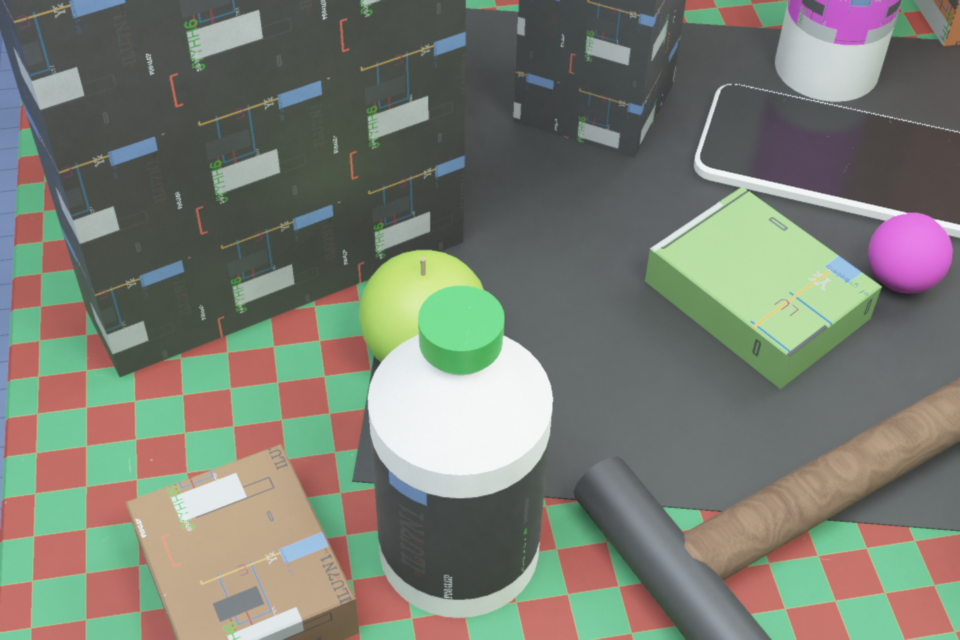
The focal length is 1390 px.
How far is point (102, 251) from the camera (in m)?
0.59
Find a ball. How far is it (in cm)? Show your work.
Location: (910, 253)
Opposite edges: (910, 213), (910, 292)
Size in the image = 292 - 213 = 79 px
Real size ≈ 3.8 cm
Depth = focal length * real size / size in the image = 1390 * 3.8 / 79 = 66.9 cm
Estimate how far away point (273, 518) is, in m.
0.57
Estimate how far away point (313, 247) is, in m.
0.66
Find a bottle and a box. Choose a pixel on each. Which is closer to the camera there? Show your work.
Bottle: pixel (459, 457), depth ≈ 49.6 cm
Box: pixel (761, 285), depth ≈ 66.6 cm
Comparison: 49.6 < 66.6
Closer: bottle
